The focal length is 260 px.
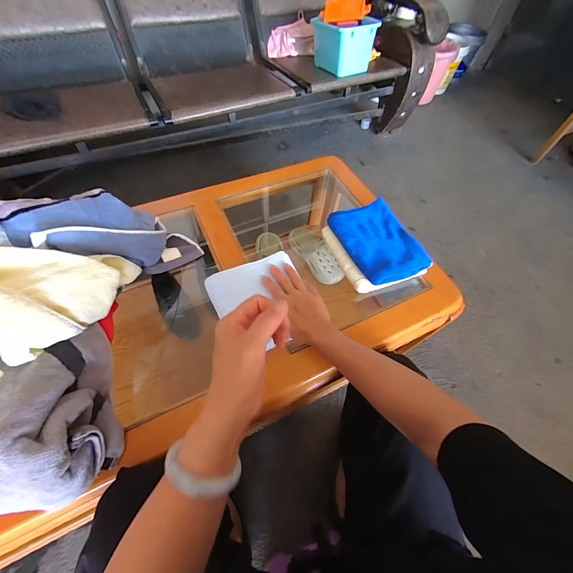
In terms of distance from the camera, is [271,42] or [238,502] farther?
[271,42]

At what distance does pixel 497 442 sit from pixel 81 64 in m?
1.73

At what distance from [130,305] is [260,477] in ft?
2.08

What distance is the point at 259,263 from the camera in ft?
1.81

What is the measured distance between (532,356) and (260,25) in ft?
5.93

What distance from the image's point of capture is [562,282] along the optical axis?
1033 mm

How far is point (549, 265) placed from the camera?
1064 mm

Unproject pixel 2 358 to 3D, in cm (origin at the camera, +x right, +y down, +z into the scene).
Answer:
(-36.9, 9.4, 34.4)

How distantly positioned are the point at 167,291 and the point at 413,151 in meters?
1.41

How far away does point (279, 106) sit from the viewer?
1149 mm

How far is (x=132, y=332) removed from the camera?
80.3 cm

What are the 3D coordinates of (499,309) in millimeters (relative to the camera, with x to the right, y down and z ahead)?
(745, 80, 923)

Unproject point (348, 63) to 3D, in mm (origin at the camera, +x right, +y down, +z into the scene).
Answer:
(256, -919, 1090)

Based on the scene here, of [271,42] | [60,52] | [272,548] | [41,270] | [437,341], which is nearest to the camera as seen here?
[41,270]

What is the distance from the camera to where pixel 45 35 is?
3.336 ft

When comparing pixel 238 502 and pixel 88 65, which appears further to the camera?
pixel 88 65

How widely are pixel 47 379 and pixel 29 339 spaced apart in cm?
5.8

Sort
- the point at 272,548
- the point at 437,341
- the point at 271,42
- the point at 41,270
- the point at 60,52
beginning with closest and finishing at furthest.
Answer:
the point at 41,270
the point at 272,548
the point at 437,341
the point at 60,52
the point at 271,42

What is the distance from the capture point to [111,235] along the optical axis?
436mm

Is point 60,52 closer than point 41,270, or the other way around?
point 41,270

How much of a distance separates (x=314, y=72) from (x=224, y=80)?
16.49 inches

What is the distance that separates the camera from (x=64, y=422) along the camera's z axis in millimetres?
319

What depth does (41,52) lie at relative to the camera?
3.375ft
